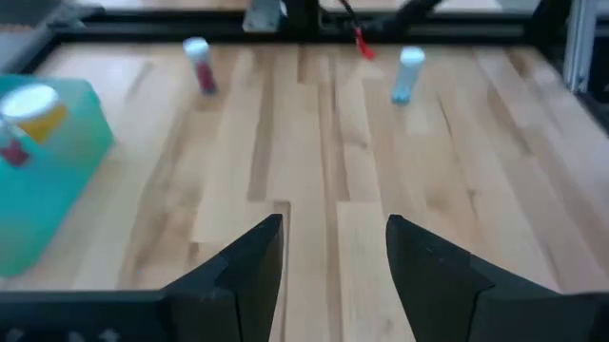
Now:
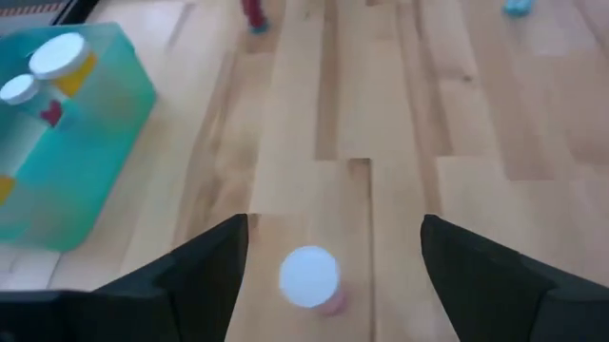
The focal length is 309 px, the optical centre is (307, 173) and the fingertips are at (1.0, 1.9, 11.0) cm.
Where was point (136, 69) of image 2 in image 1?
[100, 120]
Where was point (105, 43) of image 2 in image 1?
[74, 96]
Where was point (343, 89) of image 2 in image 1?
[274, 147]
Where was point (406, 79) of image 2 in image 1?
[321, 142]
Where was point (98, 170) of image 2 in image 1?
[54, 203]
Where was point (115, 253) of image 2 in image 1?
[64, 278]
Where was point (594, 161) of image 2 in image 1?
[440, 208]
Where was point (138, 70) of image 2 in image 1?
[101, 120]
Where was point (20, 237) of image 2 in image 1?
out of view
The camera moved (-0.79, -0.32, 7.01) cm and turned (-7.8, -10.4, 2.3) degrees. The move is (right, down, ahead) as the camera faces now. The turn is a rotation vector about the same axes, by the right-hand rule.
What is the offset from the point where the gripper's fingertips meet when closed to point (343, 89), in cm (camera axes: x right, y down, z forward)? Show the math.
In image 1: (274, 147)
Lens distortion: small
Corrected for the turn = (274, 147) rotated by (7.8, 10.4, -2.3) degrees = (328, 104)
Disparity in x = 328 - 343 = -15 px
Pixels from centre = 328 - 307 = 21 px
Depth = (focal length · move right - pixels from centre · move ahead) / disparity = (309 · (-0.79) - 21 · 7.01) / (-15) = (-244.11 - 147.21) / (-15) = -391.32 / (-15) = 26.1 cm
Right of the camera = (x - centre x) · depth / focal length = (343 - 307) · 26.1 / 309 = 3.0 cm
Down from the camera = (y - centre y) · depth / focal length = (89 - 173) · 26.1 / 309 = -7.1 cm
From the fingertips = (right, down, depth) - fingertips = (3.0, -7.1, 26.1) - (1.0, 1.9, 11.0) = (2.0, -9.0, 15.1) cm
Would the fingertips close on that exact spot? no
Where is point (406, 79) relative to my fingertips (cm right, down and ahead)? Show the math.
In image 1: (321, 142)
Lens distortion: small
Corrected for the turn = (321, 142) rotated by (7.8, 10.4, -2.3) degrees = (377, 95)
Disparity in x = 377 - 406 = -29 px
Pixels from centre = 377 - 307 = 70 px
Depth = (focal length · move right - pixels from centre · move ahead) / disparity = (309 · (-0.79) - 70 · 7.01) / (-29) = (-244.11 - 490.7) / (-29) = -734.81 / (-29) = 25.3 cm
Right of the camera = (x - centre x) · depth / focal length = (406 - 307) · 25.3 / 309 = 8.1 cm
Down from the camera = (y - centre y) · depth / focal length = (79 - 173) · 25.3 / 309 = -7.7 cm
From the fingertips = (right, down, depth) - fingertips = (8.1, -7.7, 25.3) - (1.0, 1.9, 11.0) = (7.1, -9.6, 14.3) cm
Would the fingertips close on that exact spot? no
